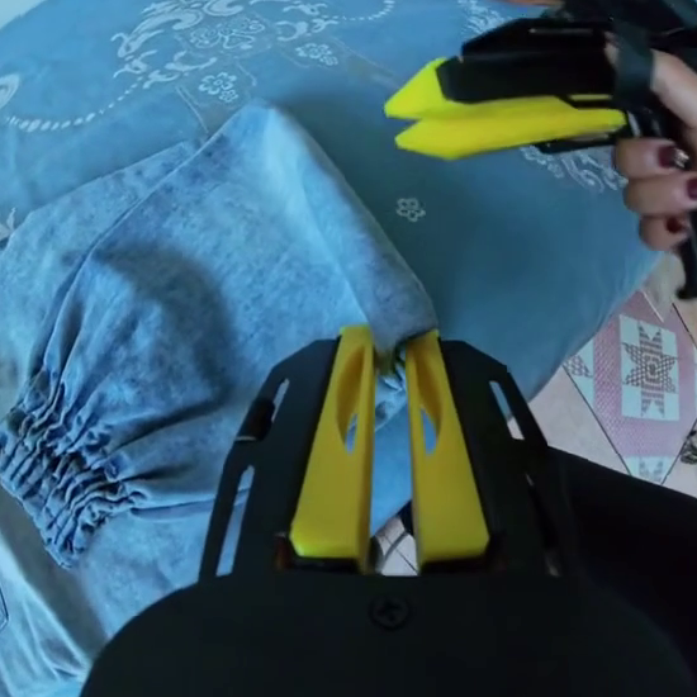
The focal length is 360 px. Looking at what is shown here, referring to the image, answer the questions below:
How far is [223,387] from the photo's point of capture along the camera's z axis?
236 mm

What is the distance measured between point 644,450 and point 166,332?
155.4 cm

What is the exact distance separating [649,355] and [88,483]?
167.0 centimetres

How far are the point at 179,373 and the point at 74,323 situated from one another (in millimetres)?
102

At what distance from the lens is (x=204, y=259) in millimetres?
255

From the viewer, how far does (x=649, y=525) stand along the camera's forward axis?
0.661ft

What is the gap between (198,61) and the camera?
1.149ft

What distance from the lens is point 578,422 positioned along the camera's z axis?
40.42 inches

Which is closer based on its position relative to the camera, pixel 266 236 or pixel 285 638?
pixel 285 638

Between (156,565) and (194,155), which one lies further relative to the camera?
(194,155)

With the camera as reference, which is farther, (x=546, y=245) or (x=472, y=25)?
(x=472, y=25)

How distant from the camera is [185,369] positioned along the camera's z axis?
230 mm

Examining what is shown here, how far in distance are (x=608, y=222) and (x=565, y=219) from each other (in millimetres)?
77

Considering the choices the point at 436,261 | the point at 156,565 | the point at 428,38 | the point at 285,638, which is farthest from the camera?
the point at 428,38

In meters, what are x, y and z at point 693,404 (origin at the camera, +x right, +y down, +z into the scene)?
(1.561, 0.270, 1.123)

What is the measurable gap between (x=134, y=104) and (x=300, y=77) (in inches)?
7.97

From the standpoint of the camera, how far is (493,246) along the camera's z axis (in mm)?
289

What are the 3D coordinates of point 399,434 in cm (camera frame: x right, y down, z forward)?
(3.3, 5.6, 22.8)

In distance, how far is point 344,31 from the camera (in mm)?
383

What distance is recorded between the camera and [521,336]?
0.264 meters

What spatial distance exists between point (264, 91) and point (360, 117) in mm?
120

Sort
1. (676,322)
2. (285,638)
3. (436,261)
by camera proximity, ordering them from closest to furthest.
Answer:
(285,638) → (436,261) → (676,322)

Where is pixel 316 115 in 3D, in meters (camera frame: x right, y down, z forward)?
(-0.039, -0.239, 0.324)
